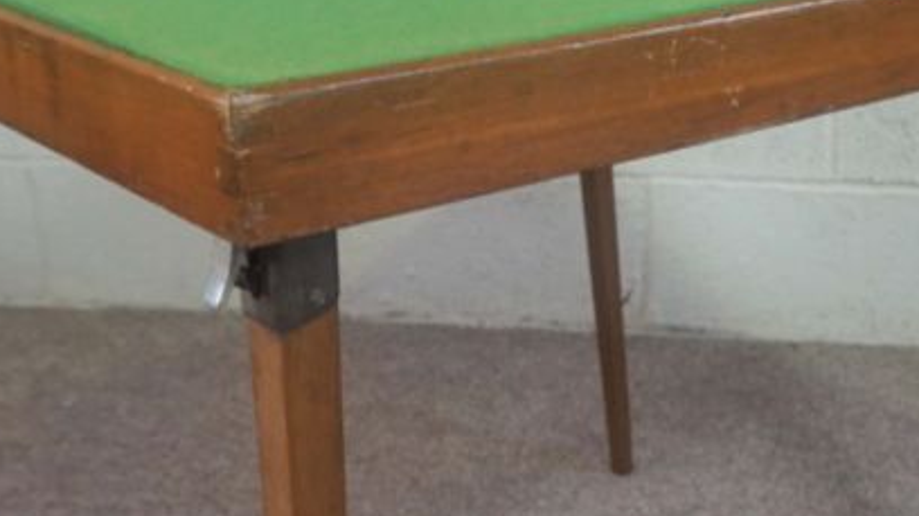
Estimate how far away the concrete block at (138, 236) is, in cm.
177.6
